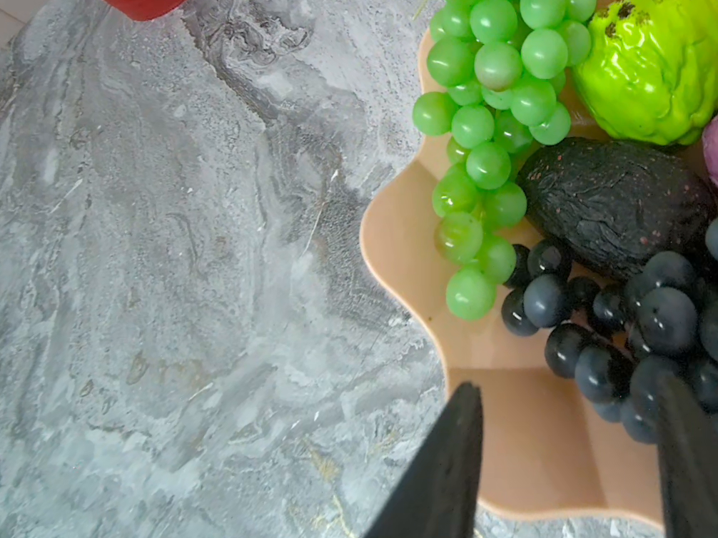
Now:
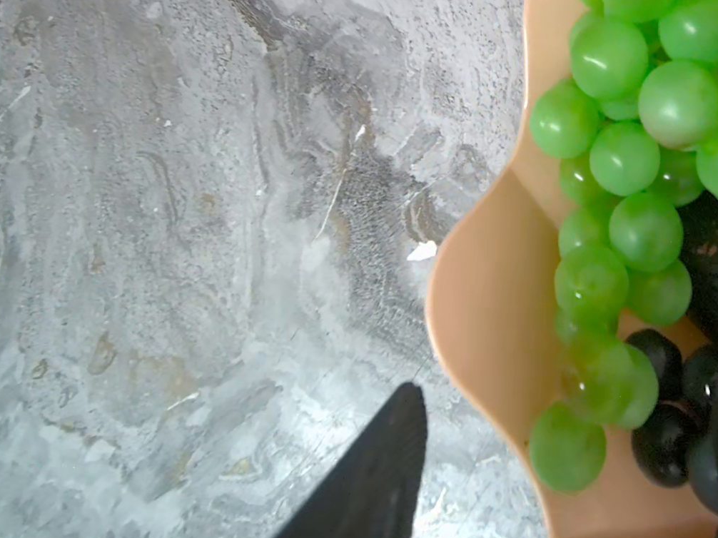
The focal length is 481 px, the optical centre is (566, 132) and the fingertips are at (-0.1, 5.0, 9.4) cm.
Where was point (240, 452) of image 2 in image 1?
[244, 421]
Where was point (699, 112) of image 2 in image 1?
[507, 67]
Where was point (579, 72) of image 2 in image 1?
[433, 74]
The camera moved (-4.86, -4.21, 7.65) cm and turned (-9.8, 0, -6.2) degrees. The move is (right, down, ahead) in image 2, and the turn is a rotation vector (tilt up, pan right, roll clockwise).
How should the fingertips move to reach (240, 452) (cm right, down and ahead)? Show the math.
Same point in image 1: (244, 421)
Lens distortion: small
With the camera's turn undone = (244, 421) rotated by (9.8, 0, 6.2) degrees = (245, 286)
Disparity in y = 286 - 452 = -166 px
Pixels from centre = 286 - 132 = 154 px
Depth = (focal length * move down - pixels from centre * move ahead) / disparity = (481 * (-4.21) - 154 * 7.65) / (-166) = (-2025.01 - 1178.1) / (-166) = -3203.11 / (-166) = 19.3 cm
Right of the camera ~ -13.1 cm
Down from the camera ~ 12.1 cm
From the fingertips = (right, down, depth) - fingertips = (-13.1, 12.1, 19.3) - (-0.1, 5.0, 9.4) = (-13.0, 7.1, 9.9) cm
Between the fingers? no
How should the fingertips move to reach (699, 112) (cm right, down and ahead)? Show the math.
Same point in image 1: (507, 67)
Lens distortion: small
With the camera's turn undone = (507, 67) rotated by (9.8, 0, 6.2) degrees = (517, -26)
Disparity in x = 517 - 699 = -182 px
Pixels from centre = 517 - 566 = -49 px
Depth = (focal length * move right - pixels from centre * move ahead) / disparity = (481 * (-4.86) - (-49) * 7.65) / (-182) = (-2337.66 - (-374.85)) / (-182) = -1962.81 / (-182) = 10.8 cm
Right of the camera = (x - centre x) * depth / focal length = (699 - 566) * 10.8 / 481 = 3.0 cm
Down from the camera = (y - centre y) * depth / focal length = (112 - 132) * 10.8 / 481 = -0.4 cm
From the fingertips = (right, down, depth) - fingertips = (3.0, -0.4, 10.8) - (-0.1, 5.0, 9.4) = (3.1, -5.4, 1.4) cm
Between the fingers? no
